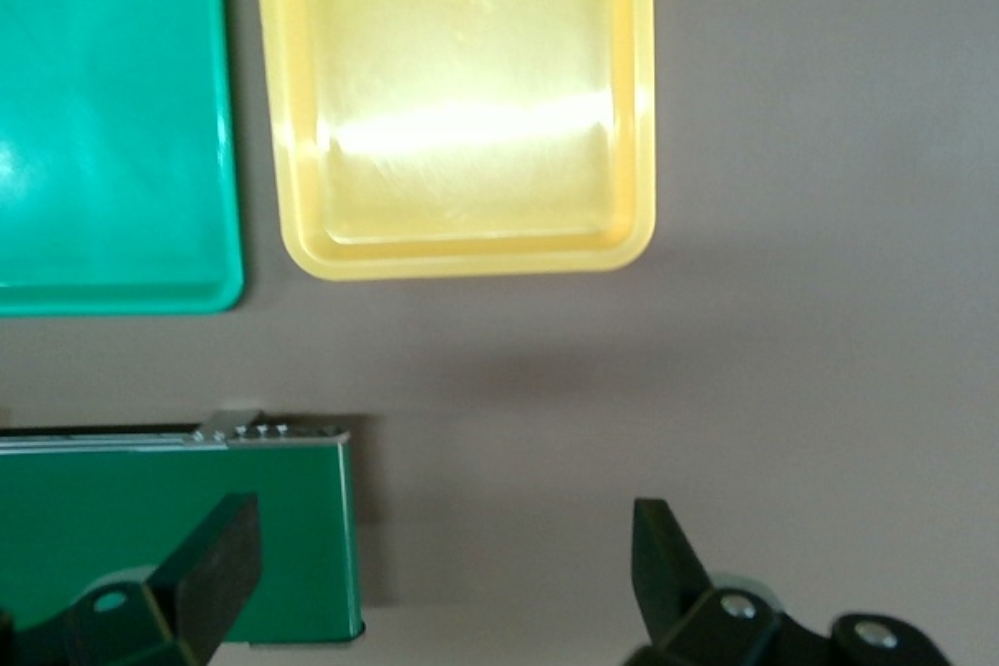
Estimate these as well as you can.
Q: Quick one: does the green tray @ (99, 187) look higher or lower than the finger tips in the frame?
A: In the frame, the green tray @ (99, 187) appears higher than the finger tips.
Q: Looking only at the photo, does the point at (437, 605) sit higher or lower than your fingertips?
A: In the photo, the point at (437, 605) appears lower than the fingertips.
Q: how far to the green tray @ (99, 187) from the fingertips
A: Something like 0.45 m.
